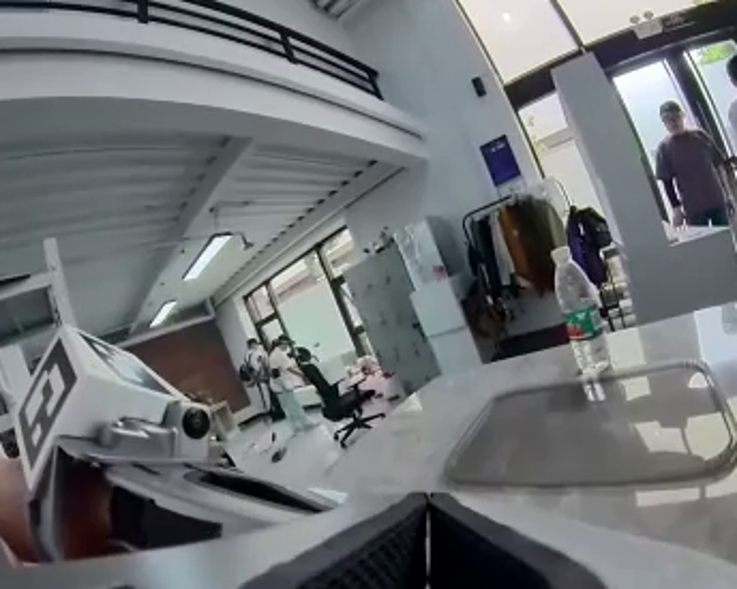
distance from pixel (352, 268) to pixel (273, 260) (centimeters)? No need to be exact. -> Roughly 189 cm.
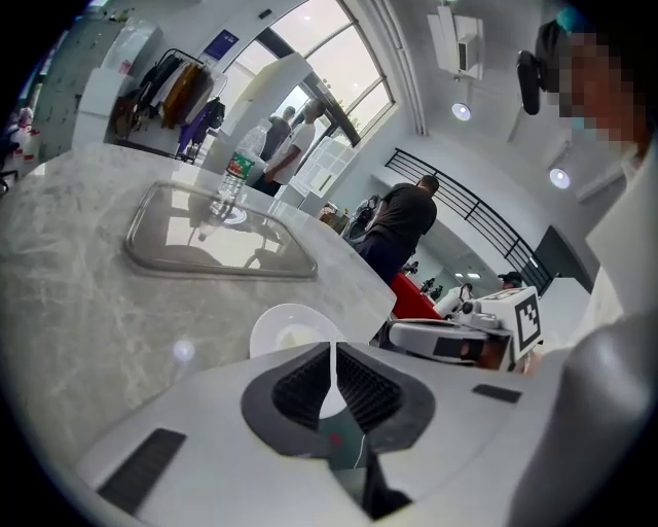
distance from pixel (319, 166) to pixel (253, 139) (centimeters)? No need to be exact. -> Roughly 316 cm.
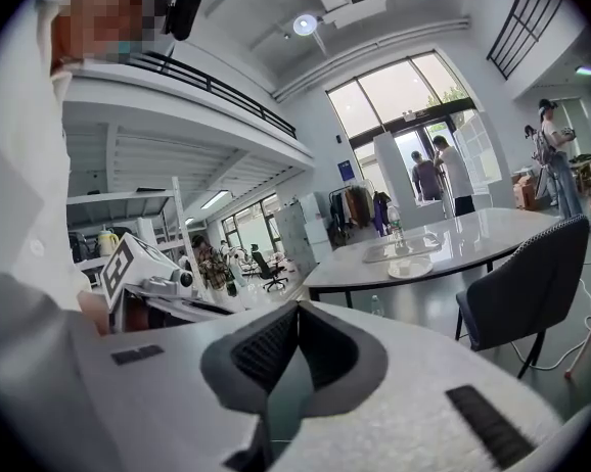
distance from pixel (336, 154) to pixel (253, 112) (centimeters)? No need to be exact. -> Roughly 217 cm.
